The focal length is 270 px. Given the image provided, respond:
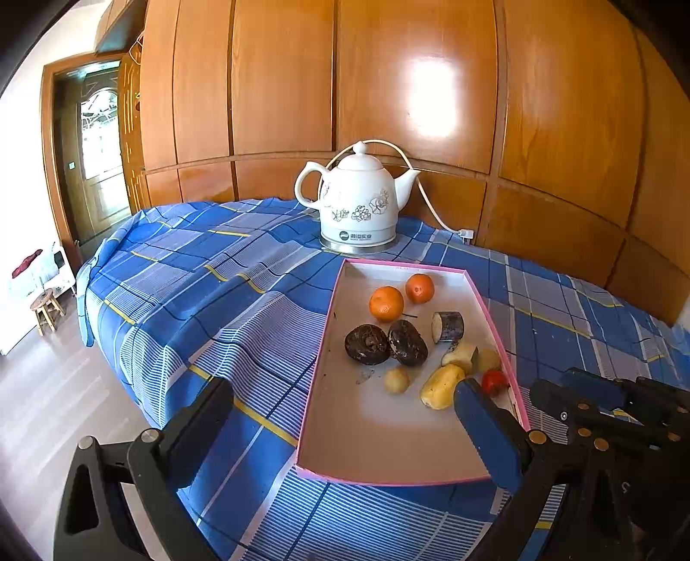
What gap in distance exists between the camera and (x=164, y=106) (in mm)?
705

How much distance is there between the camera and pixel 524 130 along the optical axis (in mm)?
364

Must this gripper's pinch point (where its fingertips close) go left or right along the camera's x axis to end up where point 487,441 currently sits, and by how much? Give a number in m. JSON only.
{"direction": "right", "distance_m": 0.051}

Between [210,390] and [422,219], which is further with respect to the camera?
[422,219]

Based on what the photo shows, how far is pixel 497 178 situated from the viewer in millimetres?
460

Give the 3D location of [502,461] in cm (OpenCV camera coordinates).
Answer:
(5.1, 5.2, 6.3)

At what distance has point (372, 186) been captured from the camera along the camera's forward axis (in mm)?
417

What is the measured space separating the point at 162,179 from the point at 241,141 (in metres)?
0.603

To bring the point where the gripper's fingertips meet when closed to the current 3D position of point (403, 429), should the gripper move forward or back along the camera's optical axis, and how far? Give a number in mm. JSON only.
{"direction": "forward", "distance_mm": 72}

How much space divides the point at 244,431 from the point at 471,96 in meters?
0.671

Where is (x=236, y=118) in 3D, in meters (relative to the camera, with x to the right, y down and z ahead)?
(-0.334, -0.574, 0.637)

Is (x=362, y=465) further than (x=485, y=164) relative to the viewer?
No

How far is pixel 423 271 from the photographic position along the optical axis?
1.248 ft

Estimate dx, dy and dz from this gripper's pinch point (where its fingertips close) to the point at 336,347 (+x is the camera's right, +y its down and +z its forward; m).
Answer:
(-0.007, 0.015, 0.150)

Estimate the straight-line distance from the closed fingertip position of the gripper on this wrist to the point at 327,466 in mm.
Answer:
103

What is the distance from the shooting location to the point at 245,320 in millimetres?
299

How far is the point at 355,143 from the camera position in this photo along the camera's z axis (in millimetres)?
558

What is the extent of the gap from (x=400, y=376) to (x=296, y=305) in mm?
173

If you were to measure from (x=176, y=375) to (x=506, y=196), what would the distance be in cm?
66.1

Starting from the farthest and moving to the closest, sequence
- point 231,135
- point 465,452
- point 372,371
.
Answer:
point 231,135, point 372,371, point 465,452

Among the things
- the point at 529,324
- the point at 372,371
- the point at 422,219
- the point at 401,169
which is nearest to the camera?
the point at 372,371

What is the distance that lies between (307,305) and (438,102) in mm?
503

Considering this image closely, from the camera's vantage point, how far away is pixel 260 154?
26.90 inches

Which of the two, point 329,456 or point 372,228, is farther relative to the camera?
point 372,228

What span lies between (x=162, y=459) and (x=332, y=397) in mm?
185

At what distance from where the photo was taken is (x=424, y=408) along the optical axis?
219 mm

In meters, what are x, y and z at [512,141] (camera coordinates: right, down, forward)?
(0.353, -0.333, 0.394)
